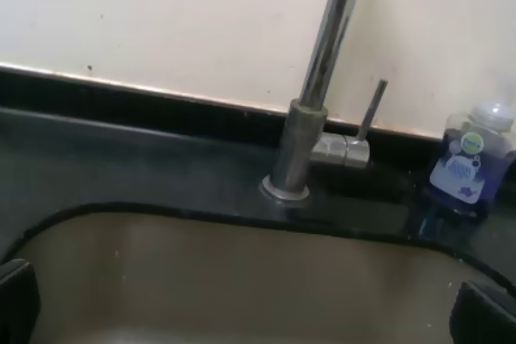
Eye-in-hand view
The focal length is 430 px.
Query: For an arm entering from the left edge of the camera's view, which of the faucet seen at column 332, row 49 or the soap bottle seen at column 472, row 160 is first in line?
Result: The faucet.
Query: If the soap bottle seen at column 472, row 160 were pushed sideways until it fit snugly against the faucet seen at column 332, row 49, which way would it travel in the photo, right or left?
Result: Left.
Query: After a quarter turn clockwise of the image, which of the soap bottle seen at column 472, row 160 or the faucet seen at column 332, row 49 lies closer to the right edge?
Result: The faucet.
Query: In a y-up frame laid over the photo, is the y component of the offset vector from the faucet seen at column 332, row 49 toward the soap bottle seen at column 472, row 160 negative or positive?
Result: Negative.
